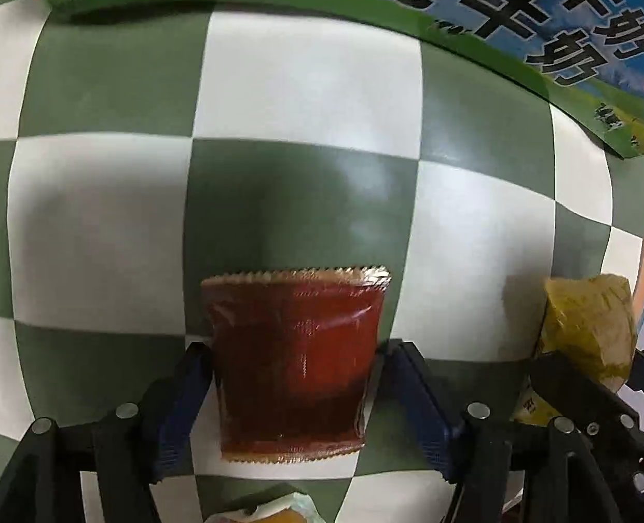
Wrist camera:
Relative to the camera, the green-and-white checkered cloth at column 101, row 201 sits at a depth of 8.3 cm.
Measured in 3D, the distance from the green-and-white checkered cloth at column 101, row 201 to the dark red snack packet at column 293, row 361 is 8.0 cm.
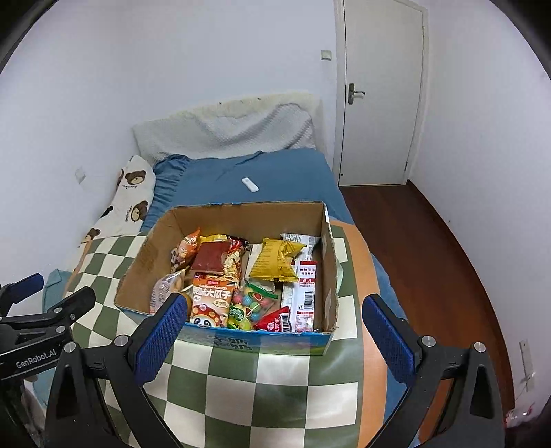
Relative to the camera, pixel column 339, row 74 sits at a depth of 115.9 cm.
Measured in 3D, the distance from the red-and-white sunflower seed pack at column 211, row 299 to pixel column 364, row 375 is 26.8 cm.
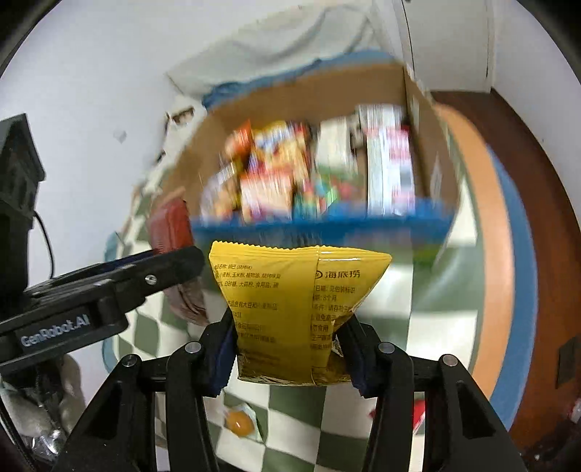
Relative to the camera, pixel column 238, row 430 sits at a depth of 21.4 cm.
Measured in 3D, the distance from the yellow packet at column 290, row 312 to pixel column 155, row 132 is 150.6 cm.
